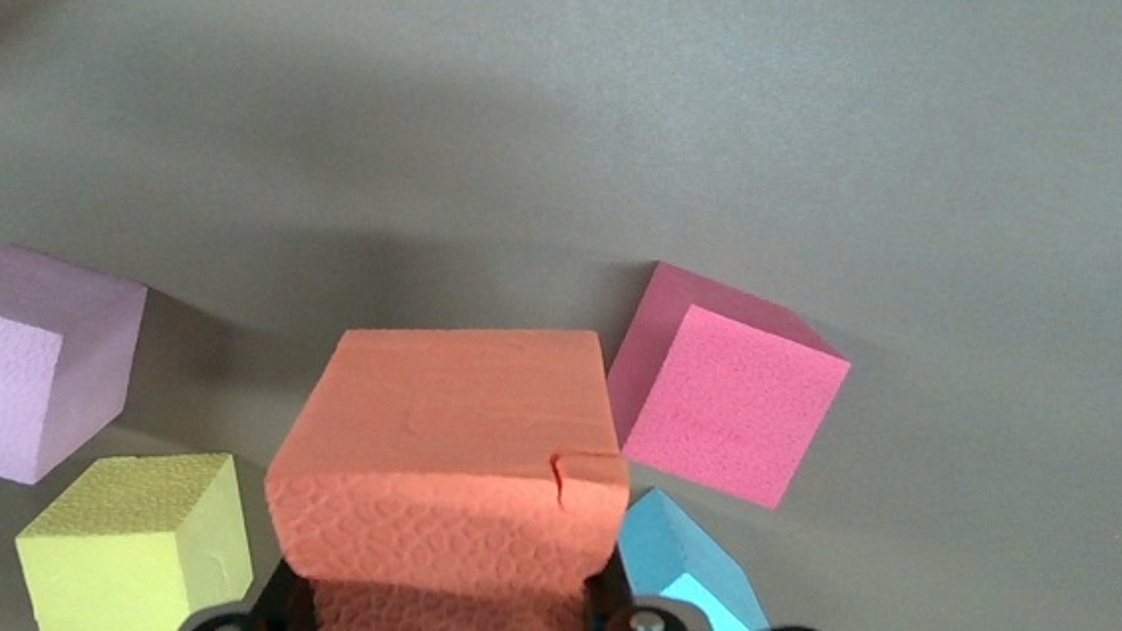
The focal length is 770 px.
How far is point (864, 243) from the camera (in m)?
0.302
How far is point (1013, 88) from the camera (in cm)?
28.6
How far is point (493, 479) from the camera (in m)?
0.119
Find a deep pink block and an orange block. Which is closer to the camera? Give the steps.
Deep pink block: pixel (731, 391), depth ≈ 25.7 cm
Orange block: pixel (447, 471), depth ≈ 12.0 cm
Depths: 12.0 < 25.7
Closer to the camera: orange block
